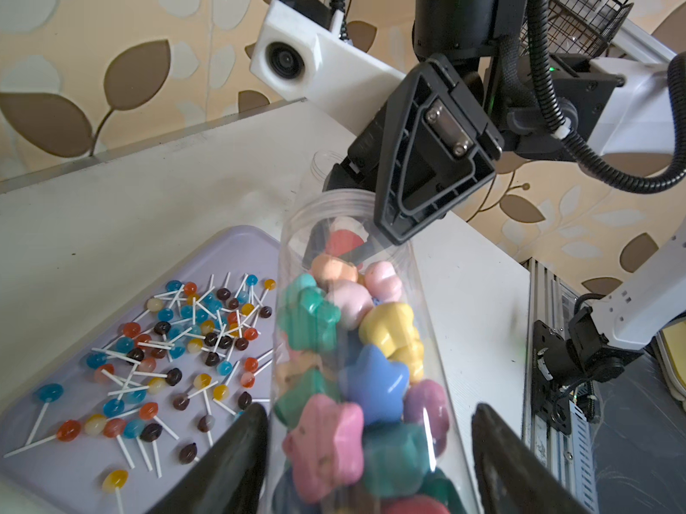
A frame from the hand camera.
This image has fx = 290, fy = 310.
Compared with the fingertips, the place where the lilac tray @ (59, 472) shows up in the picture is lower.
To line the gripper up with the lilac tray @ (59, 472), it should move 24.8 cm to the left and 15.9 cm down.
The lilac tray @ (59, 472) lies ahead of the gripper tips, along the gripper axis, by 6.9 cm.
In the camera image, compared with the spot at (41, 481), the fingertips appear higher.
